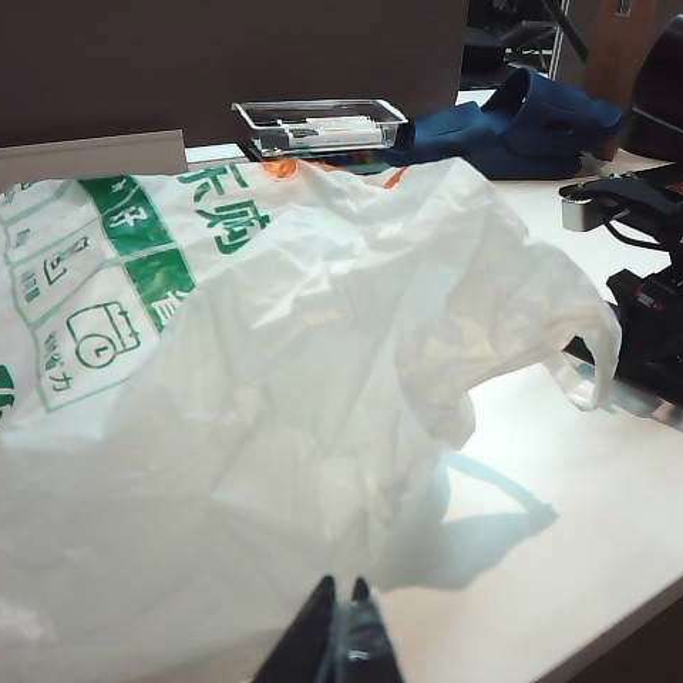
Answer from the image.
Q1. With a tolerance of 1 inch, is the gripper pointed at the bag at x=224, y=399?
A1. No

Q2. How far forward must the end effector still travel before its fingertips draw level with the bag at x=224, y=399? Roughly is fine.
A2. 12 centimetres

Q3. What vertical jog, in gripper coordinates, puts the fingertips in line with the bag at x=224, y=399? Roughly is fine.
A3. Down by 5 centimetres

